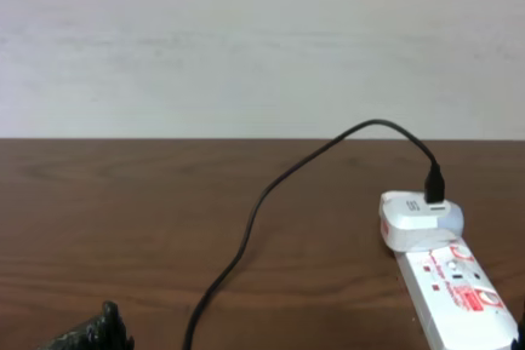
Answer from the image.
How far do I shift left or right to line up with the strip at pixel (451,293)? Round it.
It comes to 10 centimeters right.
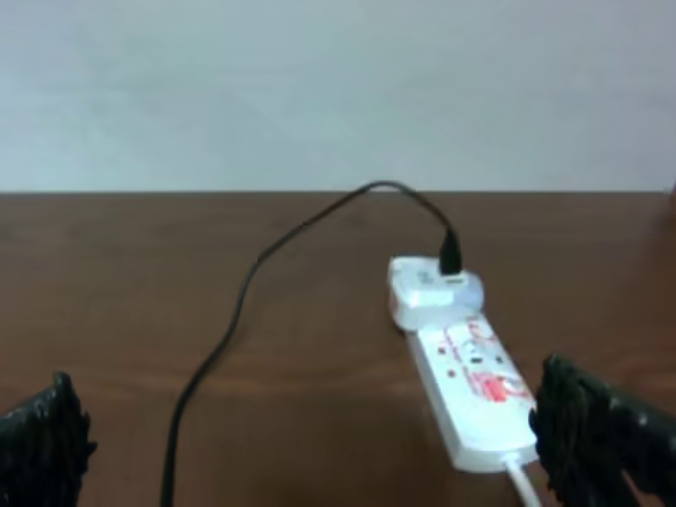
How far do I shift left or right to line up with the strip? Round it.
It comes to 12 centimeters right.
